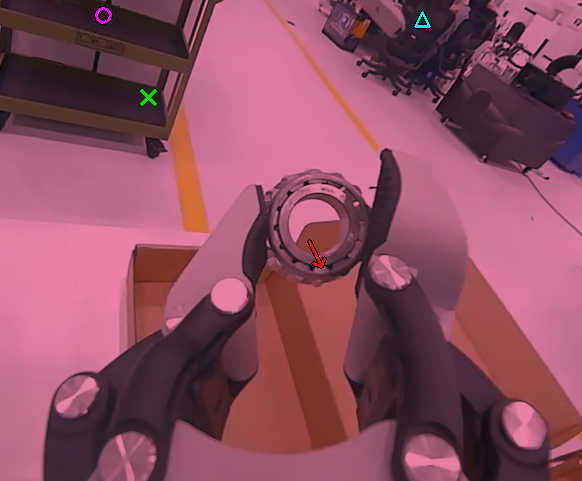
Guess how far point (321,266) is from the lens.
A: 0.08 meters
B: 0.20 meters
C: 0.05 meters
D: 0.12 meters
D
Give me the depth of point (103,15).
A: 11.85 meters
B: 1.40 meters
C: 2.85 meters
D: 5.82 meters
B
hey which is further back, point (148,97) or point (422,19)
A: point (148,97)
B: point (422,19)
B
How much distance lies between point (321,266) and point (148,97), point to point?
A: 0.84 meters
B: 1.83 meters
B
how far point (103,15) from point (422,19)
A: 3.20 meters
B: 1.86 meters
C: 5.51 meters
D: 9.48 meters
A
